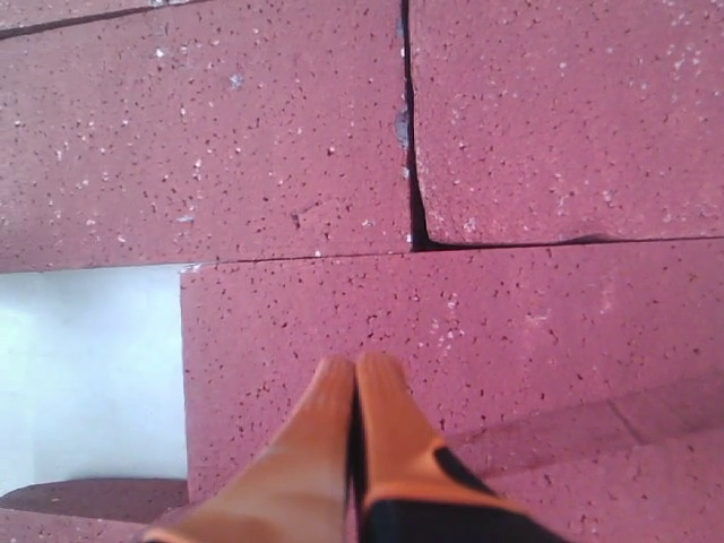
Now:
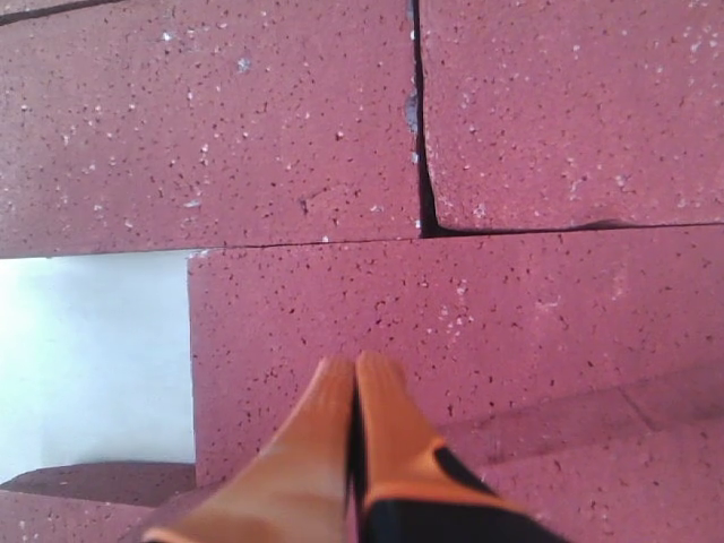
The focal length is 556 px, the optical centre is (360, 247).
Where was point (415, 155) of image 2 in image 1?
[406, 170]
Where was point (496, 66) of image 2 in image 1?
[484, 83]
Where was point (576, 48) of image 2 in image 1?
[562, 65]
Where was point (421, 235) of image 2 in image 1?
[412, 250]
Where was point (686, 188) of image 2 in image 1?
[671, 203]
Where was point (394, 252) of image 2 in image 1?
[385, 267]
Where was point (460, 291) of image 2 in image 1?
[451, 305]
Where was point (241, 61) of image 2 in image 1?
[234, 77]
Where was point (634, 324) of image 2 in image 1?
[622, 337]
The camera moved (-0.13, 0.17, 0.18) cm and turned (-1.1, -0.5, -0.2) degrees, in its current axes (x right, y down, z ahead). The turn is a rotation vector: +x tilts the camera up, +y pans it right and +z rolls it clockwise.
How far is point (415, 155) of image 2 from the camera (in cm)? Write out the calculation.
Match in image 1: (406, 170)
Lens distortion: small
Corrected for the turn = (406, 170) rotated by (1.1, 0.5, 0.2) degrees = (411, 159)
Shift in x = 411 - 415 = -4 px, too small to triangulate
Estimated depth: about 23.4 cm
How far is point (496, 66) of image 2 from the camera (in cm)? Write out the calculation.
Match in image 1: (484, 83)
Lens distortion: small
Corrected for the turn = (484, 83) rotated by (1.1, 0.5, 0.2) degrees = (490, 71)
Shift in x = 490 - 496 = -6 px, too small to triangulate
Estimated depth: about 22.4 cm
